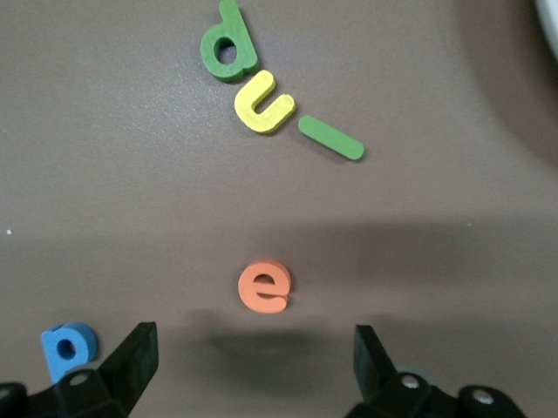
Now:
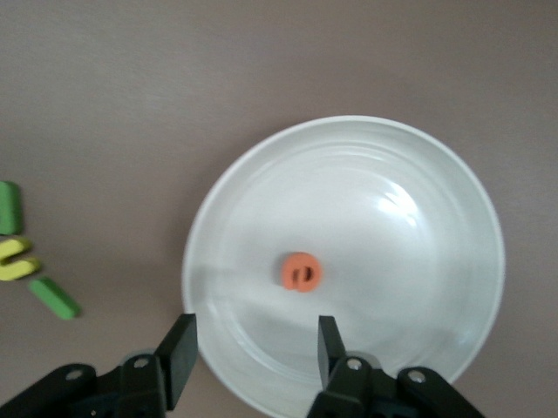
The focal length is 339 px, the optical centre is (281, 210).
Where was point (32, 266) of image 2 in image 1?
[294, 101]
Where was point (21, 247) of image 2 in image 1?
[273, 79]
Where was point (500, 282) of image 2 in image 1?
out of view
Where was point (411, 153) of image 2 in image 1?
out of view
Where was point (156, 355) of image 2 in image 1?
on the gripper
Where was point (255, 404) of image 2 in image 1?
out of view
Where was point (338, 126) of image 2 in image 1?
out of view
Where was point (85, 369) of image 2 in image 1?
on the gripper
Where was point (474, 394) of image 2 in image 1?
out of view
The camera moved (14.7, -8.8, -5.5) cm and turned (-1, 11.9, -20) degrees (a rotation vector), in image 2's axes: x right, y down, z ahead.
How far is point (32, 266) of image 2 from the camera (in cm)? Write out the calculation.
Same point in image 1: (294, 101)
Lens distortion: small
With the camera's turn undone = (294, 101) rotated by (1, -11.9, 20) degrees = (263, 93)
Shift in x = 263 - 32 = 231 px
Pixels from centre = 263 - 281 = -18 px
Depth = (focal length × move right - pixels from centre × move ahead) / shift = (339 × 14.7 - (-18) × (-5.5)) / 231 = (4983.3 - 99) / 231 = 4884.3 / 231 = 21.1 cm
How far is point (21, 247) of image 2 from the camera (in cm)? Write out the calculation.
Same point in image 1: (273, 79)
Lens distortion: small
With the camera's turn undone = (273, 79) rotated by (1, -11.9, 20) degrees = (250, 64)
Shift in x = 250 - 21 = 229 px
Pixels from centre = 250 - 281 = -31 px
Depth = (focal length × move right - pixels from centre × move ahead) / shift = (339 × 14.7 - (-31) × (-5.5)) / 229 = (4983.3 - 170.5) / 229 = 4812.8 / 229 = 21.0 cm
